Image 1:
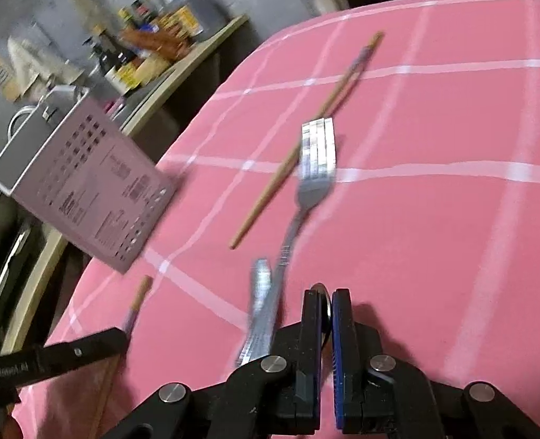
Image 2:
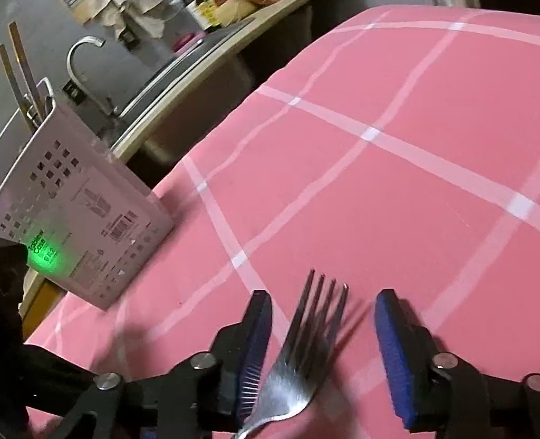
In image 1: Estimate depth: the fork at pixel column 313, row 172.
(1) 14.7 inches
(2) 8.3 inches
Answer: 2
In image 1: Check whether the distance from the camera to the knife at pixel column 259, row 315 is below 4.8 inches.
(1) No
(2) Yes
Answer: 1
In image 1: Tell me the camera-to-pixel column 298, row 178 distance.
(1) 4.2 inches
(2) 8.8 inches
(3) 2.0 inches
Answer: 2
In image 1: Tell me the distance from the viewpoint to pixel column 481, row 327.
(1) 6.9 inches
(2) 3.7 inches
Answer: 2
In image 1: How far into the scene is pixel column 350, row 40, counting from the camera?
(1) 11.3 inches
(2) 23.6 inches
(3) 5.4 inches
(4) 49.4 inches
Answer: 1
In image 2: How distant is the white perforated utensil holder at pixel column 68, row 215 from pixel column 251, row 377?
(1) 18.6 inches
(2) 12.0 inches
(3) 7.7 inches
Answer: 3
